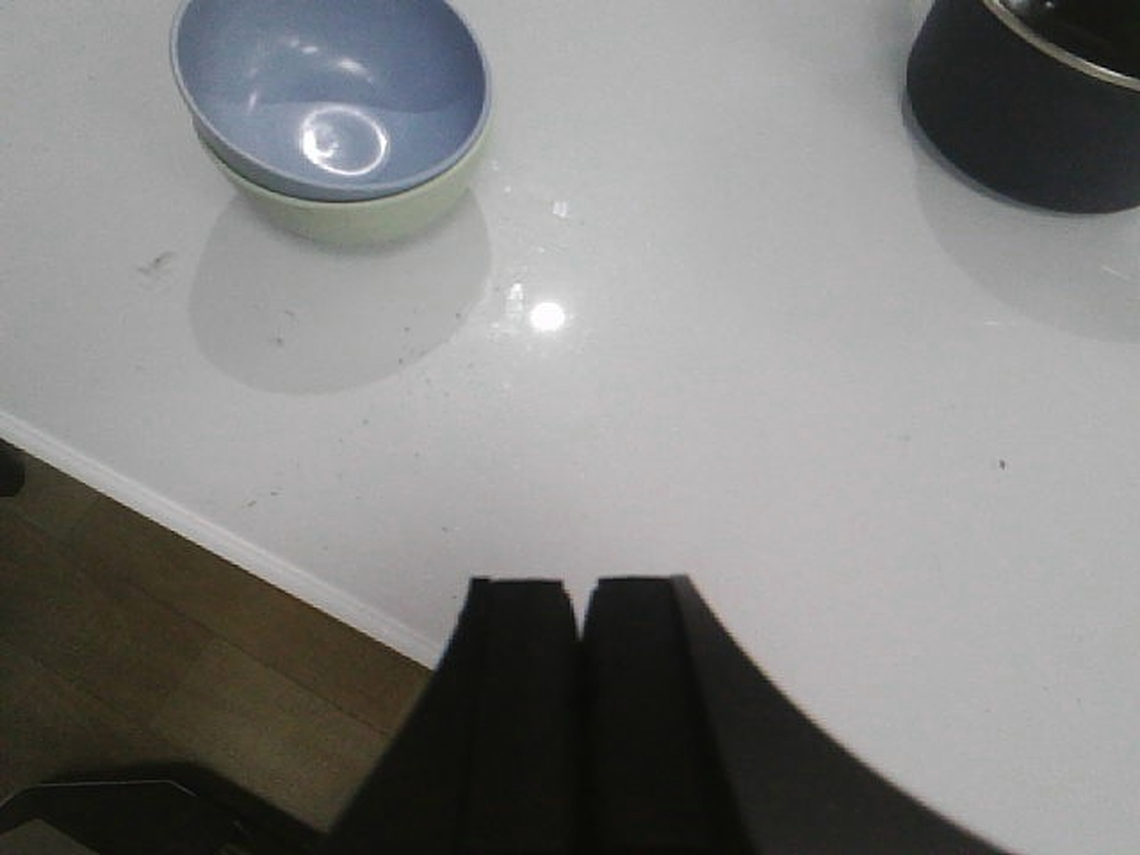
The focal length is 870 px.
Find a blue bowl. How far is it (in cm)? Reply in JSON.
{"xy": [326, 98], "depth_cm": 44.2}
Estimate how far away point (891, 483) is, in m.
0.391
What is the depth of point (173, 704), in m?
1.048
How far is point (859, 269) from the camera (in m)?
0.447
